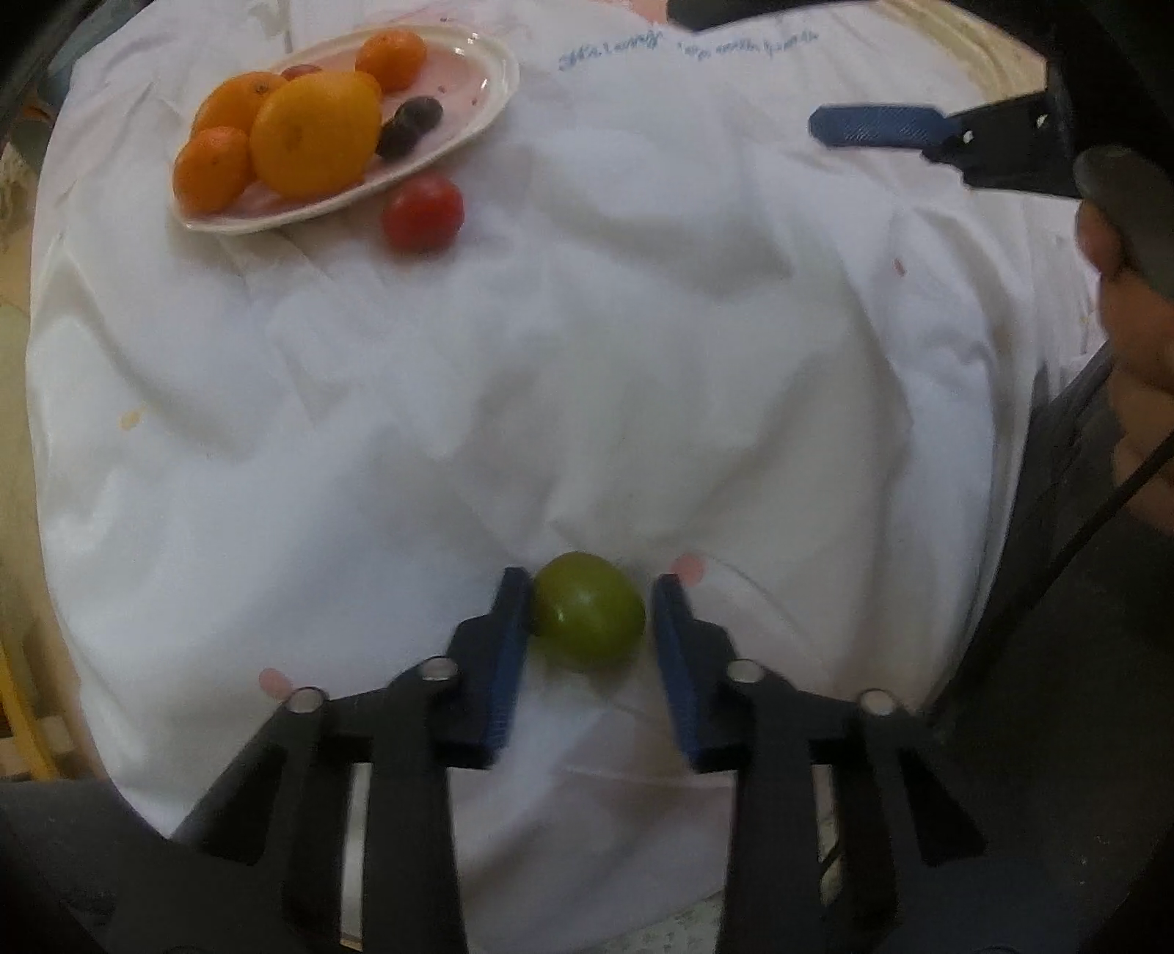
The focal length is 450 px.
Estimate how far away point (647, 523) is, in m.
0.134
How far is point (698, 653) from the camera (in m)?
0.087
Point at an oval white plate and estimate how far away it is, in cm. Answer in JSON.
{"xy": [469, 124], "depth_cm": 15.6}
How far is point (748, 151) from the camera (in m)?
0.181
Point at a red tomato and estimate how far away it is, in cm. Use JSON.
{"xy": [424, 213], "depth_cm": 14.0}
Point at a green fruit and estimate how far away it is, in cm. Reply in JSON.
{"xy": [587, 621], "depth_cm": 10.7}
